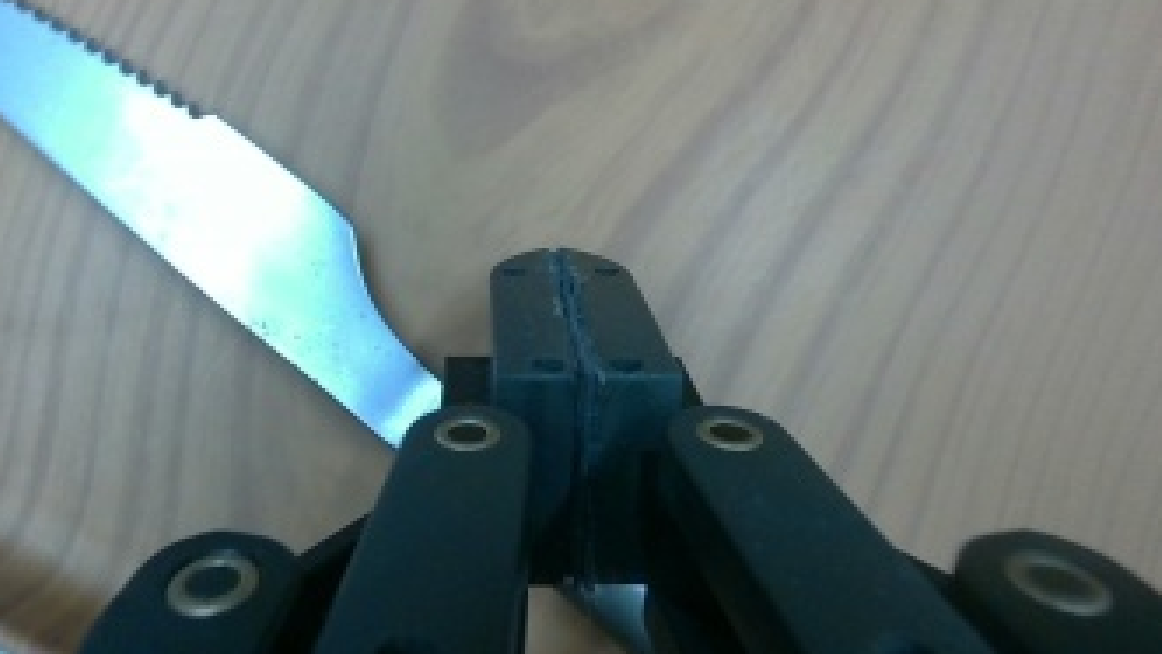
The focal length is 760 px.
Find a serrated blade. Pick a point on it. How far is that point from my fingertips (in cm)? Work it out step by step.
Where the fingertips would meet: pixel (534, 313), depth ≈ 10.8 cm
Serrated blade: pixel (194, 190), depth ≈ 11.2 cm
Ahead = object depth − fingertip depth = 11.2 − 10.8 = 0.4 cm
Right of the fingertips ≈ -5.0 cm
Down from the fingertips ≈ -1.9 cm
Distance = √(ahead² + right² + down²) = √(0.4² + (-5.0)² + (-1.9)²) = 5.4 cm
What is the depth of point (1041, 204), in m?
0.12
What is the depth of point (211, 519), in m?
0.11
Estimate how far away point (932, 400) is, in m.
0.11
